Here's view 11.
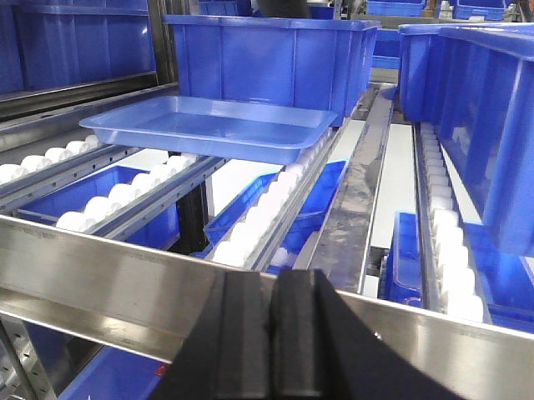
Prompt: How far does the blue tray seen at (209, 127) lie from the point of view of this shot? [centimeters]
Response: Somewhere near 68.0 centimetres.

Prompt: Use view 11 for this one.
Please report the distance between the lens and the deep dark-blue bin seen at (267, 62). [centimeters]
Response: Looks like 74.8 centimetres.

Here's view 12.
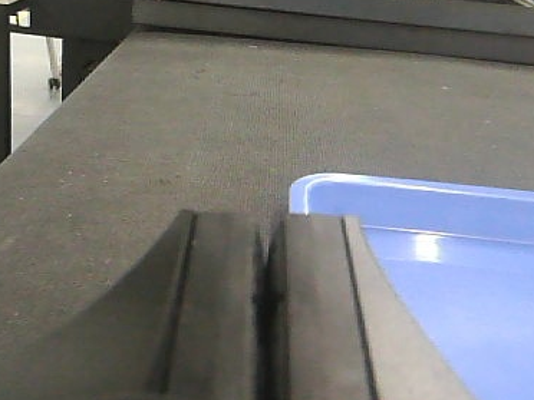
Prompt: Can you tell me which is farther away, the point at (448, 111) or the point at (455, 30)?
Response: The farther one is the point at (455, 30).

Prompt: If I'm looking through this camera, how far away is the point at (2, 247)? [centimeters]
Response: 42.7 centimetres.

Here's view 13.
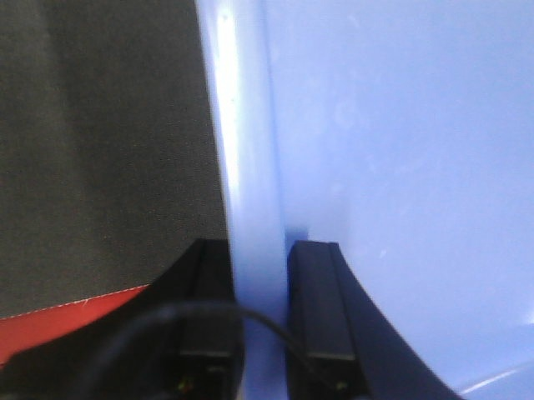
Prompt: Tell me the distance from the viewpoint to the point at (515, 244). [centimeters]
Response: About 17.2 centimetres.

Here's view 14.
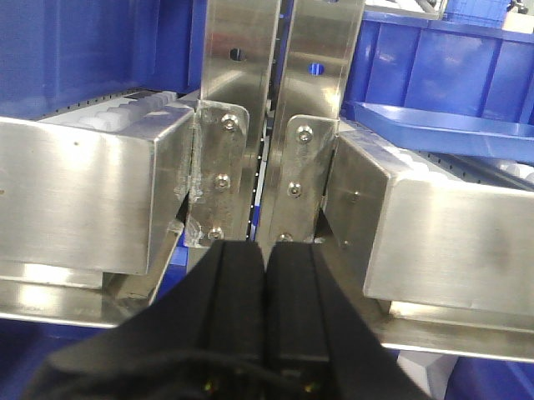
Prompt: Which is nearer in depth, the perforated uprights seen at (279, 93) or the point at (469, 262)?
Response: Closer: the point at (469, 262)

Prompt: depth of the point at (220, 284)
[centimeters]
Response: The camera is 9.2 centimetres from the point at (220, 284).

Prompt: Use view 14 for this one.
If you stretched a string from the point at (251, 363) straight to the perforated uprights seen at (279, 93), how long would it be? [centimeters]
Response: approx 26.4 centimetres

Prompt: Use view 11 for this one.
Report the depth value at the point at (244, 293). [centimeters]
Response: About 10.0 centimetres from the camera.

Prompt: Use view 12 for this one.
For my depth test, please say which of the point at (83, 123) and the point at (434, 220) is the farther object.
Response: My answer is the point at (83, 123).

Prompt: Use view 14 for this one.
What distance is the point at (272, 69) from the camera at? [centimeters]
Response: 30.8 centimetres or so.

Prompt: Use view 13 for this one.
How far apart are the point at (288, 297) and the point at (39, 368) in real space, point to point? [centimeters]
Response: That's roughly 5.2 centimetres.

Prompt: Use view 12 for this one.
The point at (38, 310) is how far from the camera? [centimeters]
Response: 37.6 centimetres from the camera.

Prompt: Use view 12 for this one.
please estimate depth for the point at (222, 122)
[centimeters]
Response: Roughly 67.6 centimetres from the viewpoint.

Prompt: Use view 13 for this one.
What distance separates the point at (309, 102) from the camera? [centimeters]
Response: Roughly 13.6 centimetres from the viewpoint.

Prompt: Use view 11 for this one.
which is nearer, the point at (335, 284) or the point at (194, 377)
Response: The nearer one is the point at (194, 377).

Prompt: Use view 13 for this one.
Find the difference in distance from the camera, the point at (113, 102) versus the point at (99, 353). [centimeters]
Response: By about 23.4 centimetres.

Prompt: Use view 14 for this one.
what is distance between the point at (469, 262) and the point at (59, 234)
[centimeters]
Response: 20.4 centimetres

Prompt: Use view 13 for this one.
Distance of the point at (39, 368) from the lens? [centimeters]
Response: About 6.2 centimetres.

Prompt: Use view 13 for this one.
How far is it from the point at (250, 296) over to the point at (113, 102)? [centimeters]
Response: Approximately 24.5 centimetres.

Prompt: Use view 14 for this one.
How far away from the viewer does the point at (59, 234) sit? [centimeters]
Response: That's 20.2 centimetres.

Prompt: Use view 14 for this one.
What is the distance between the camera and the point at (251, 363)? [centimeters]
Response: Close to 7.1 centimetres.

